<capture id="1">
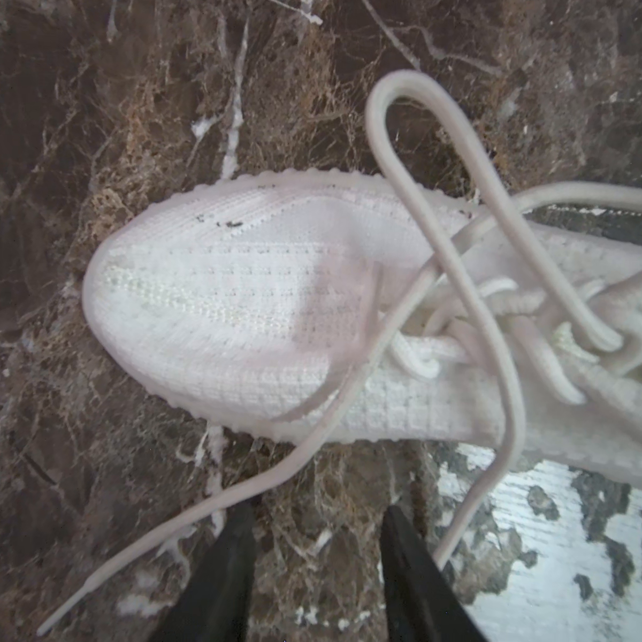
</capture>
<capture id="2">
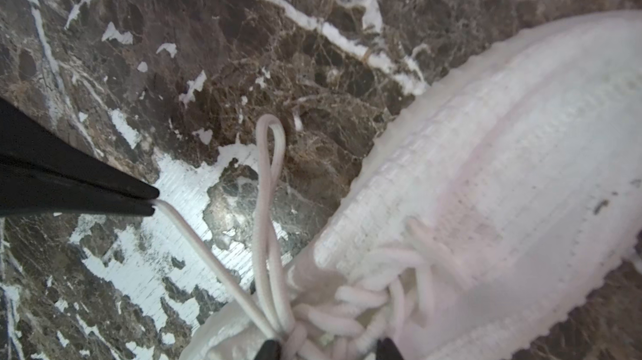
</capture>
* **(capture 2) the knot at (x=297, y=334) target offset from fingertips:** 1 cm left, 1 cm up and 0 cm forward.
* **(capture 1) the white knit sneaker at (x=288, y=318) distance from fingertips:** 6 cm.
